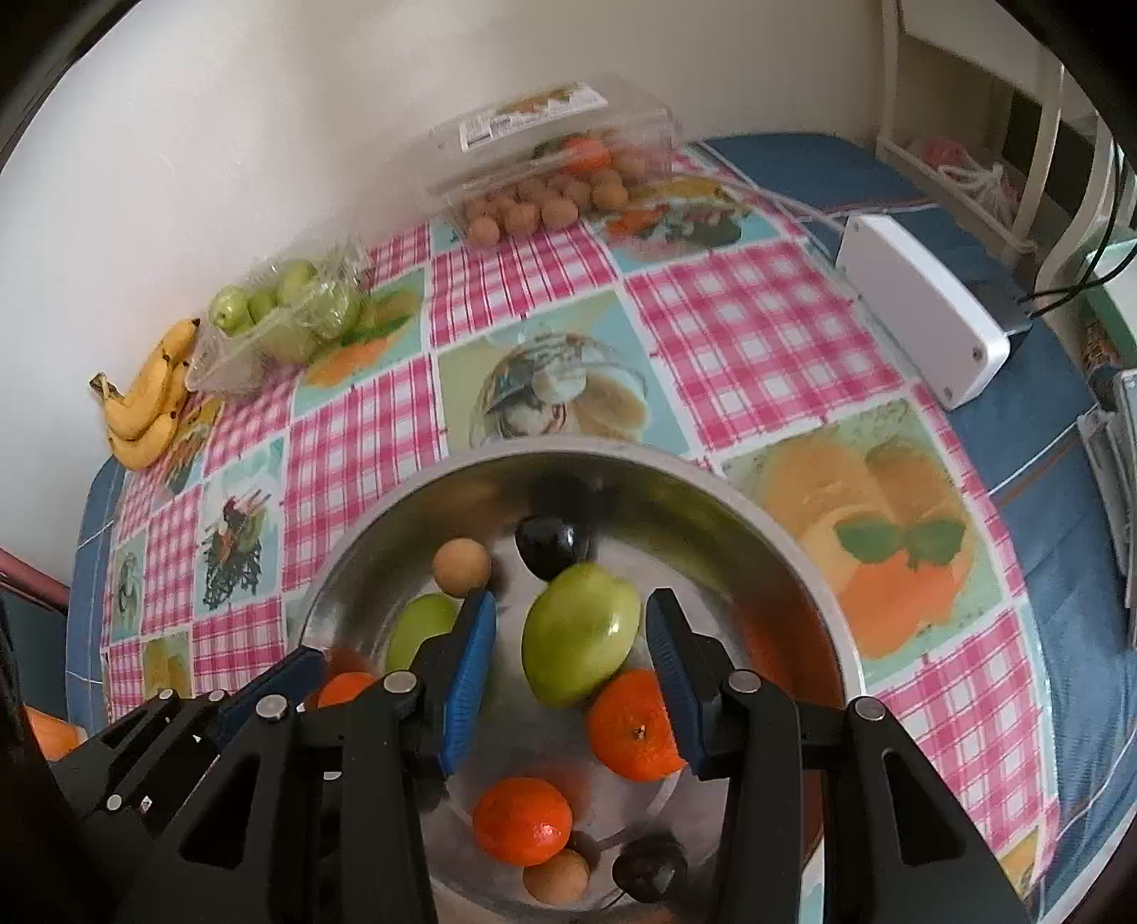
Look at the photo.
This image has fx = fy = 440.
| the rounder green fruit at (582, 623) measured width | 4cm |
